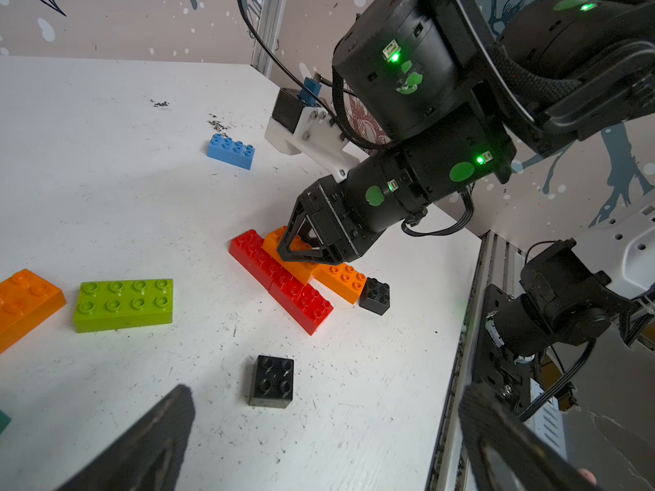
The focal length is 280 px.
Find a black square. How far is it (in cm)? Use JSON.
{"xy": [376, 295], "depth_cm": 32.8}
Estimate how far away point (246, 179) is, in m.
0.41
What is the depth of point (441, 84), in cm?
14.9
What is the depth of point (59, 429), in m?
0.17
